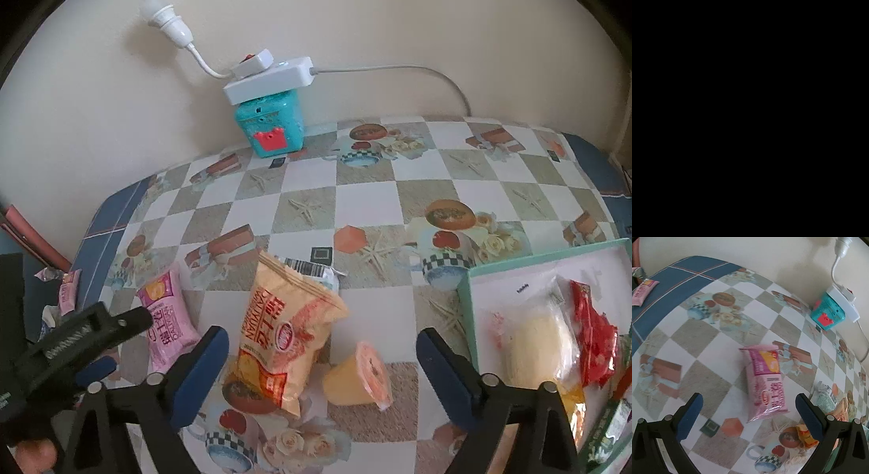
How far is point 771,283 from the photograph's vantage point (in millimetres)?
291

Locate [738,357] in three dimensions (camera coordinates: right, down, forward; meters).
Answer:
(-0.019, 0.004, 0.172)

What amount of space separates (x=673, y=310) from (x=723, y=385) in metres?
0.180

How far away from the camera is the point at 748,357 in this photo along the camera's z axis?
14.5 centimetres

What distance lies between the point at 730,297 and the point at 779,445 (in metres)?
0.300

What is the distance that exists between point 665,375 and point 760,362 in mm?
141

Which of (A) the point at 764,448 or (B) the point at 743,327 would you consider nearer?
(A) the point at 764,448

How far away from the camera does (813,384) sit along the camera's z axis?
19.3 cm

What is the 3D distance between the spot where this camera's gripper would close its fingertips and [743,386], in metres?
0.030

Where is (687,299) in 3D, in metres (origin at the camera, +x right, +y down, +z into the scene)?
(-0.134, -0.125, 0.192)

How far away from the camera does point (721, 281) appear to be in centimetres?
23.9

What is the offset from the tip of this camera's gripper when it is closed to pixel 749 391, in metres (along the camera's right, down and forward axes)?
(0.002, 0.003, 0.009)

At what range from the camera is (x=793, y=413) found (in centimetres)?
16.0

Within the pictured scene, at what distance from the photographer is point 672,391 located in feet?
0.410

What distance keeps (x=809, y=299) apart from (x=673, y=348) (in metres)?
0.384

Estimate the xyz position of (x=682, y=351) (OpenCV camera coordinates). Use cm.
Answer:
(-10.5, -0.8, 15.1)

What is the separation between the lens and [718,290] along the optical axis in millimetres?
222

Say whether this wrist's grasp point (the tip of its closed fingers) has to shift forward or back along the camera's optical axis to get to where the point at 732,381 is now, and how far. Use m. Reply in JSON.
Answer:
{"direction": "forward", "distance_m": 0.027}

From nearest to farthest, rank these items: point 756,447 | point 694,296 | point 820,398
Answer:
point 756,447
point 820,398
point 694,296

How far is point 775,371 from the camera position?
0.463 feet

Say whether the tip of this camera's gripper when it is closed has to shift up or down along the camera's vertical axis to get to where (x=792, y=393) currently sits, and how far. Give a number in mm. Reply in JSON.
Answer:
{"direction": "down", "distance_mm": 21}

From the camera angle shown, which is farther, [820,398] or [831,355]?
[831,355]

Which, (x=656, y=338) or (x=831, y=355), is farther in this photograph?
(x=831, y=355)

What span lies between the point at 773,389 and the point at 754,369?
0.114 ft

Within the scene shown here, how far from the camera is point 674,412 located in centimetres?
11.4

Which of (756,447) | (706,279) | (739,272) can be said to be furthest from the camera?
(739,272)

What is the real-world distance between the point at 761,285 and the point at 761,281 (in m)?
0.028
